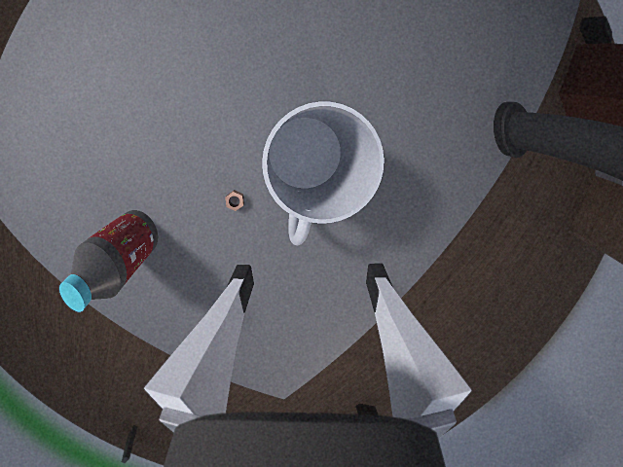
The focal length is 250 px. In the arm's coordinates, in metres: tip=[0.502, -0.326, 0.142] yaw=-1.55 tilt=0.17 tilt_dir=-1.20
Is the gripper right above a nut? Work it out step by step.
Nut: pixel (231, 204)
Going straight down, the gripper lands at: (299, 239)
Offset right in the picture ≈ -0.068 m
Offset up in the picture ≈ 0.010 m
Picture right, in the arm's axes = (cos(yaw), sin(yaw)) = (cos(-1.55), sin(-1.55)) = (0.021, -1.000)
Picture up, in the arm's axes = (-sin(yaw), cos(yaw)) = (1.000, 0.021)
Move = offset right * picture right + offset up * picture up = -0.068 * (0.021, -1.000) + 0.010 * (1.000, 0.021) = (0.009, 0.068) m
Goal = tip + move = (0.502, -0.326) + (0.009, 0.068) = (0.511, -0.258) m
Distance to move = sqrt(0.009^2 + 0.068^2) = 0.069 m
Lined up (within 0.02 m)? 0.069 >= 0.02, so no
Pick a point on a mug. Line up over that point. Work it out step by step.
Mug: pixel (321, 164)
Going straight down, the gripper lands at: (299, 239)
Offset right in the picture ≈ 0.036 m
Offset up in the picture ≈ 0.048 m
Picture right, in the arm's axes = (cos(yaw), sin(yaw)) = (cos(-1.55), sin(-1.55)) = (0.021, -1.000)
Picture up, in the arm's axes = (-sin(yaw), cos(yaw)) = (1.000, 0.021)
Move = offset right * picture right + offset up * picture up = 0.036 * (0.021, -1.000) + 0.048 * (1.000, 0.021) = (0.049, -0.035) m
Goal = tip + move = (0.502, -0.326) + (0.049, -0.035) = (0.551, -0.361) m
Distance to move = sqrt(0.049^2 + (-0.035)^2) = 0.060 m
Lined up before moving (within 0.02 m)? 0.060 >= 0.02, so no
